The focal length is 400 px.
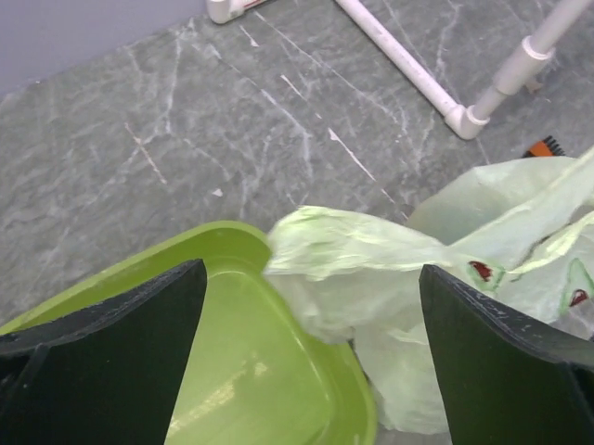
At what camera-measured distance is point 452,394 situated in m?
0.108

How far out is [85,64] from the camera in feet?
1.884

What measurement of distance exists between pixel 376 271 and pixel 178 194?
15.04 inches

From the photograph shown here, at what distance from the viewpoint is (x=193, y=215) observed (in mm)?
504

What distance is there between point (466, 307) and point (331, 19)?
64.7 centimetres

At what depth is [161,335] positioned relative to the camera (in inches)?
4.52

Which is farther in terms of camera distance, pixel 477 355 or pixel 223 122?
pixel 223 122

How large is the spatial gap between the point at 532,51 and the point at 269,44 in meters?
0.367

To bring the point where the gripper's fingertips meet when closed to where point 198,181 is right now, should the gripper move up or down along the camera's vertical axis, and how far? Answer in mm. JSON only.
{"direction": "up", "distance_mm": 71}

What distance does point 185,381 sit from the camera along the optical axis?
0.431m

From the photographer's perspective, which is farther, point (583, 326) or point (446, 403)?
point (583, 326)

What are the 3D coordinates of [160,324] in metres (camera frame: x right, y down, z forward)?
(-0.038, 0.028, 0.114)

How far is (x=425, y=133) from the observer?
57.4 cm

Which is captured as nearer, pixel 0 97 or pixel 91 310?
pixel 91 310

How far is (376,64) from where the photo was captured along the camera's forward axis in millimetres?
614

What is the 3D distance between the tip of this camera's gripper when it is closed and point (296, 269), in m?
0.022

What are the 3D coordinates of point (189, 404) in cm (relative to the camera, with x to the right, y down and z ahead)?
(-11.1, 19.0, 42.3)

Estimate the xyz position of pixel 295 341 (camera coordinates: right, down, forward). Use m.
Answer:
(-0.001, 0.134, 0.453)

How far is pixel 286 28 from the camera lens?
2.057 ft

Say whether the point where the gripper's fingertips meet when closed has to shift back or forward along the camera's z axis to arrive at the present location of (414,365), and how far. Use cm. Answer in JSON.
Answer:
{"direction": "forward", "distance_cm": 11.2}

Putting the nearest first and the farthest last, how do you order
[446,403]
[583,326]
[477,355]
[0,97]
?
[477,355] < [446,403] < [583,326] < [0,97]

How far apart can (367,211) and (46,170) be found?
401 millimetres

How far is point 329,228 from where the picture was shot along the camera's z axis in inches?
6.81

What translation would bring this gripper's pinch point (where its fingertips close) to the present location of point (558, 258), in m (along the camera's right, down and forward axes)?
(0.187, 0.008, 0.131)

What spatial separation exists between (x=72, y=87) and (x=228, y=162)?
236mm

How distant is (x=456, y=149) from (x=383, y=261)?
45.1 cm

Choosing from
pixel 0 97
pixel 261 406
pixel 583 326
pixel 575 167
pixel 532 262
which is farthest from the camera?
pixel 0 97
